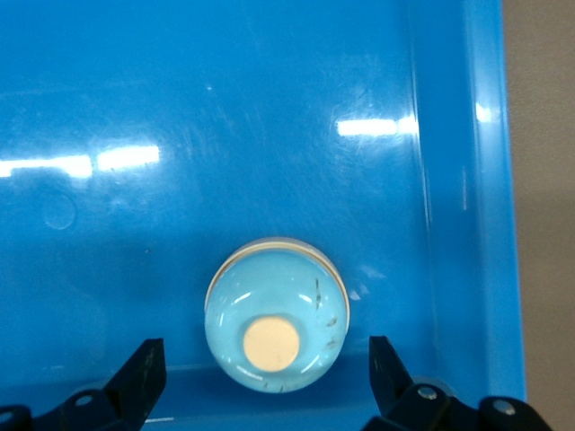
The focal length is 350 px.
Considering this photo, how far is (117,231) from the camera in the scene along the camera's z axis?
0.165 metres

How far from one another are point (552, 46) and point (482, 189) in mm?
85

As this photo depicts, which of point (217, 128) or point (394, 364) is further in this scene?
point (217, 128)

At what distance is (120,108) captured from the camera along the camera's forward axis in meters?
0.161

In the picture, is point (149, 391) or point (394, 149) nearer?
point (149, 391)

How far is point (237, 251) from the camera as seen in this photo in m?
0.157

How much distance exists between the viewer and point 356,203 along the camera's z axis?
0.530 feet

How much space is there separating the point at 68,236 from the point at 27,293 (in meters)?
0.036

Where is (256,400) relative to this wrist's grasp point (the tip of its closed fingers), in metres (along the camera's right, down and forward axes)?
(-0.005, 0.030, 0.006)

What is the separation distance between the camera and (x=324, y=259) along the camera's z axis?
15.5 cm

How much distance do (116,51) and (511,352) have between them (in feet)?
0.701

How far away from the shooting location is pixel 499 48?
0.128 meters

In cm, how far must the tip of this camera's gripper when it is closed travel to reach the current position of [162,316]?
5.3

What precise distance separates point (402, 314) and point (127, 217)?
0.139m

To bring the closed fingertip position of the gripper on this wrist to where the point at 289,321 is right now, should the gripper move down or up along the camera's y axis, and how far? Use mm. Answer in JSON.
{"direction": "up", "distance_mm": 21}

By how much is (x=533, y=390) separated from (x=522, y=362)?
5.0 cm

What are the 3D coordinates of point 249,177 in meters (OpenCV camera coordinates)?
(-0.019, -0.018, 0.162)

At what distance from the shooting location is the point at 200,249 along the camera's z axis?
0.166 meters

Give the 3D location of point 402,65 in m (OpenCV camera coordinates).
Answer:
(0.050, -0.068, 0.155)

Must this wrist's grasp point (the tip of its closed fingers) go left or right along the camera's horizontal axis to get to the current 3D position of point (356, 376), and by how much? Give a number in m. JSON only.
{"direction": "right", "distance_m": 0.043}

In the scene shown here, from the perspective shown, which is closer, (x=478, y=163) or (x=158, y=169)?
(x=478, y=163)

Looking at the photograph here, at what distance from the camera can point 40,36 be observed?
6.24 inches

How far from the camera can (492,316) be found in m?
0.136

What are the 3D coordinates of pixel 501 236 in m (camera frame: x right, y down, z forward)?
(0.082, 0.008, 0.133)

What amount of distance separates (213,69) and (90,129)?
0.064m
